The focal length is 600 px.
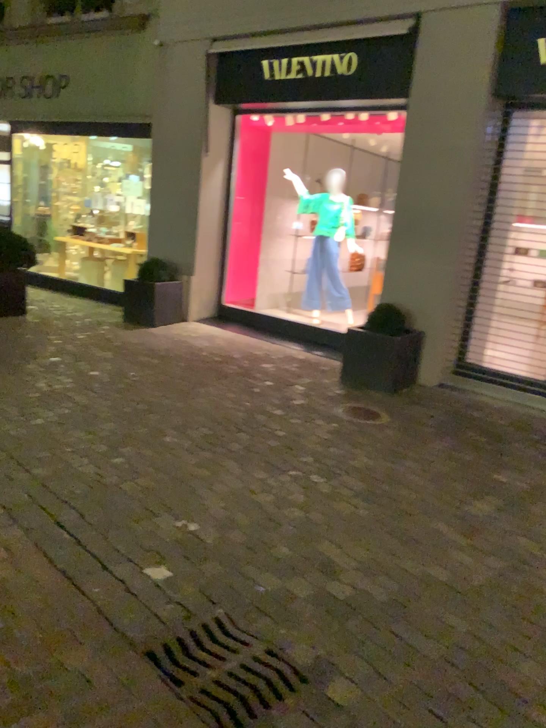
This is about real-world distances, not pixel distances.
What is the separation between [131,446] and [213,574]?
130cm

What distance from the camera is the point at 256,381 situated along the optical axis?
4980mm

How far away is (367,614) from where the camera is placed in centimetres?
224

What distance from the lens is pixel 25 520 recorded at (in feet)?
8.61

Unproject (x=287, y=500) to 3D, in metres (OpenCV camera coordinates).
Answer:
(0.08, 0.73, 3.03)

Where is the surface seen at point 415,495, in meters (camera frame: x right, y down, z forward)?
(0.77, 0.74, 3.23)

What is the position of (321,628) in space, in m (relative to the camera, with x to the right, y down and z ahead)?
(0.18, 0.97, 2.15)

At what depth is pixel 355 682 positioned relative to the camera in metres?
1.91

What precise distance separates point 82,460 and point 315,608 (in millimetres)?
1611

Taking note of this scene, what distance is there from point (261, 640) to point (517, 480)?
2.10 m

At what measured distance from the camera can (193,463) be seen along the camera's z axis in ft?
11.0

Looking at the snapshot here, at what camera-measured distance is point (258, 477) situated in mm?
3250

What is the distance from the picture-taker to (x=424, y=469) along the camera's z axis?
3572 mm

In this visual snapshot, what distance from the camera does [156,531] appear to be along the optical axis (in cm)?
265

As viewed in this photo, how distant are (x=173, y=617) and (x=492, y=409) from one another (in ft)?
11.6

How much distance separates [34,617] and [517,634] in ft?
5.64

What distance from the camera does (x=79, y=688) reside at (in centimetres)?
177

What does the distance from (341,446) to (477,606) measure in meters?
1.55
